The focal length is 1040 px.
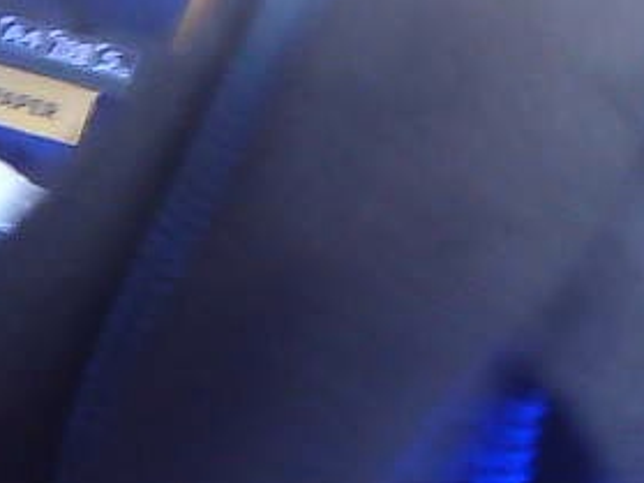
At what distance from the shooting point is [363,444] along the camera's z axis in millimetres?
100

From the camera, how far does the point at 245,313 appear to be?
105 mm

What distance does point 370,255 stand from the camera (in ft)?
0.345

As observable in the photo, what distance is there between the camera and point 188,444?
0.103m
